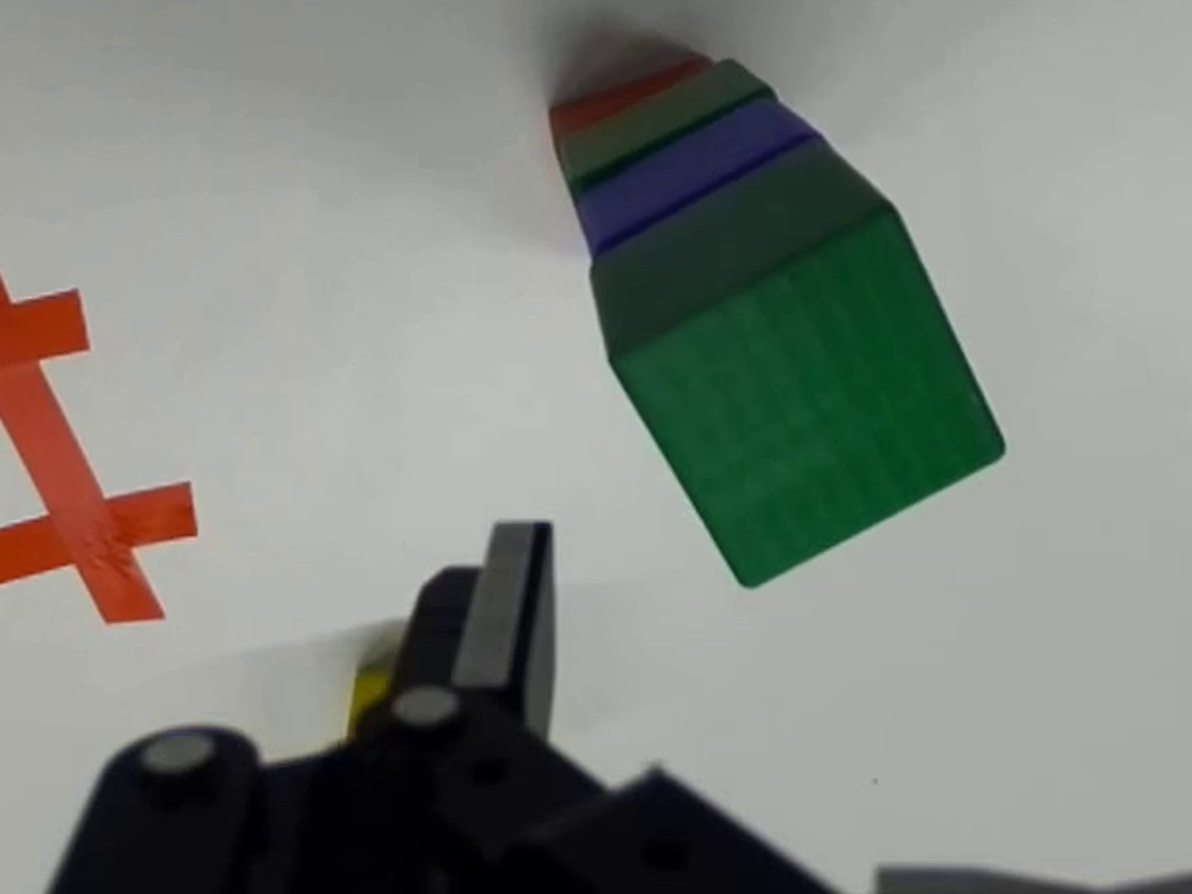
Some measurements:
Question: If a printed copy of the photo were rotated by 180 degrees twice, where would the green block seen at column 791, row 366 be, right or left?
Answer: Right.

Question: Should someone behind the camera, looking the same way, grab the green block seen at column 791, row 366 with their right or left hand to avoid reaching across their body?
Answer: Right.

